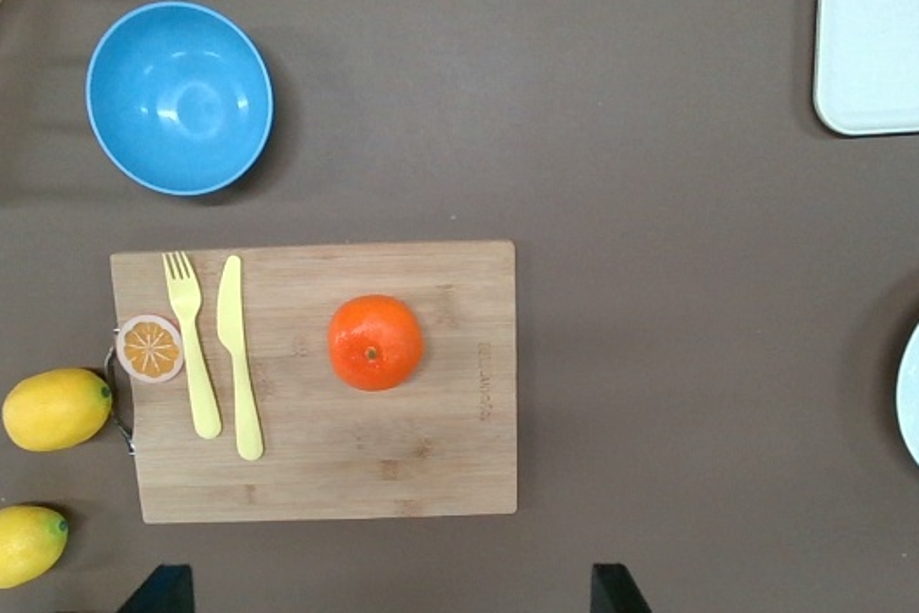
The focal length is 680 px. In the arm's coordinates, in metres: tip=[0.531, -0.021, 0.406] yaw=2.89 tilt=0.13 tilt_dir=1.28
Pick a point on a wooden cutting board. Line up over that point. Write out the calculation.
Wooden cutting board: at (422, 448)
Going straight down, the gripper lands at: (427, 293)
Offset right in the image ≈ -0.007 m
Offset up in the image ≈ -0.134 m
Image right, in the arm's axes = (cos(yaw), sin(yaw)) = (cos(2.89), sin(2.89)) = (-0.969, 0.249)
Image up, in the arm's axes = (-sin(yaw), cos(yaw)) = (-0.249, -0.969)
Move = offset right × image right + offset up × image up = -0.007 × (-0.969, 0.249) + (-0.134) × (-0.249, -0.969) = (0.040, 0.128) m
Goal = tip + move = (0.531, -0.021) + (0.040, 0.128) = (0.571, 0.107) m
Length of the move = √(0.040² + 0.128²) = 0.134 m
Lined up already (within 0.02 m)? 0.134 ≥ 0.02, so no
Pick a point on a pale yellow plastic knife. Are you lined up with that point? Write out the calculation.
Pale yellow plastic knife: at (232, 326)
Going straight down, the gripper lands at: (427, 293)
Offset right in the image ≈ -0.161 m
Offset up in the image ≈ -0.024 m
Image right, in the arm's axes = (cos(yaw), sin(yaw)) = (cos(2.89), sin(2.89)) = (-0.969, 0.249)
Image up, in the arm's axes = (-sin(yaw), cos(yaw)) = (-0.249, -0.969)
Move = offset right × image right + offset up × image up = -0.161 × (-0.969, 0.249) + (-0.024) × (-0.249, -0.969) = (0.162, -0.017) m
Goal = tip + move = (0.531, -0.021) + (0.162, -0.017) = (0.693, -0.038) m
Length of the move = √(0.162² + (-0.017)²) = 0.163 m
Lined up (within 0.02 m)? 0.163 ≥ 0.02, so no
